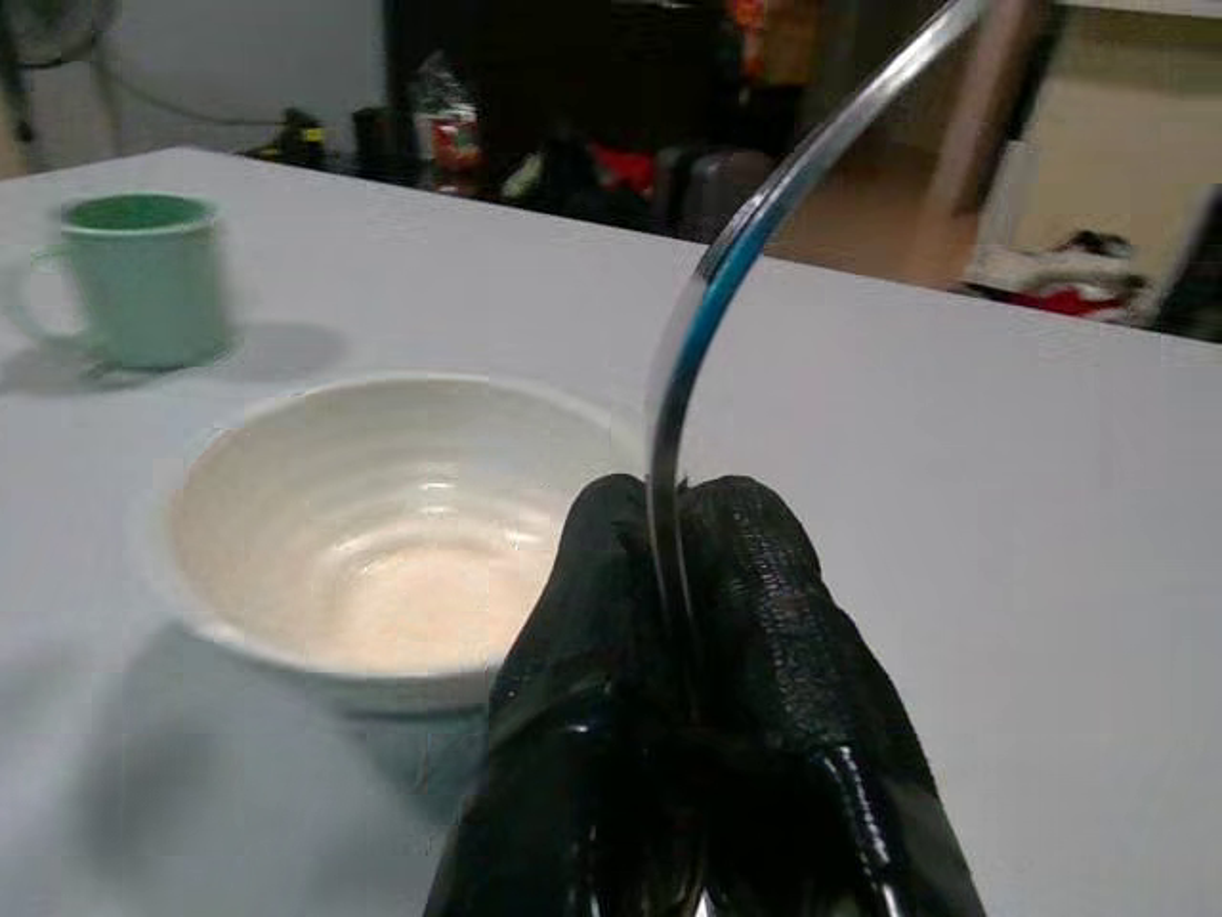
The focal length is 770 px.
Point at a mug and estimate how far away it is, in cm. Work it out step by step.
Location: (142, 256)
Edge pixels: (118, 195), (118, 367)
Span in the image = 367 - 195 = 172 px
True span ≈ 9.7 cm
Depth = focal length × true span / span in the image = 770 × 9.7 / 172 = 43.4 cm
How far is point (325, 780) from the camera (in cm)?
24.2
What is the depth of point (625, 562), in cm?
7.5
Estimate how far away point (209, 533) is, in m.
0.256
